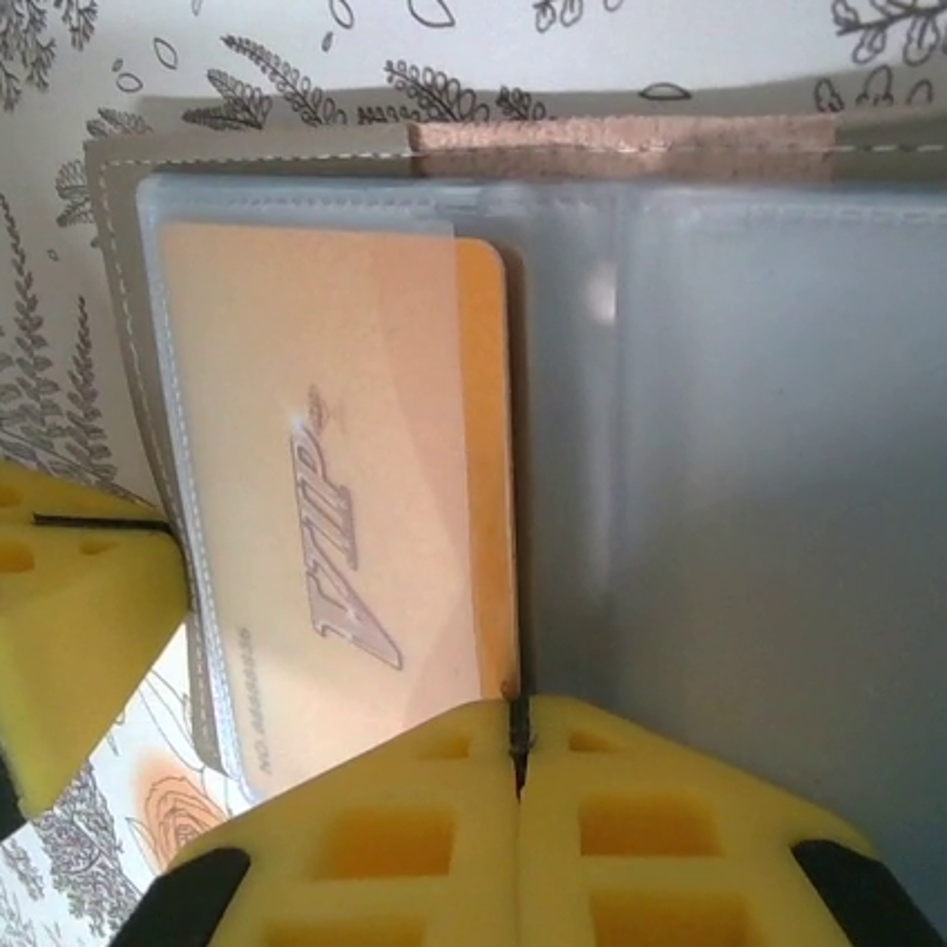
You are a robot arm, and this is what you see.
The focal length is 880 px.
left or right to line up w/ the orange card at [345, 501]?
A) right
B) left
B

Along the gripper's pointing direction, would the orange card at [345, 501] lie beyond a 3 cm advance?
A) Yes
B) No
B

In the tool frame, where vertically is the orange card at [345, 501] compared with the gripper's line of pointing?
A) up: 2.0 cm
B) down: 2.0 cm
A

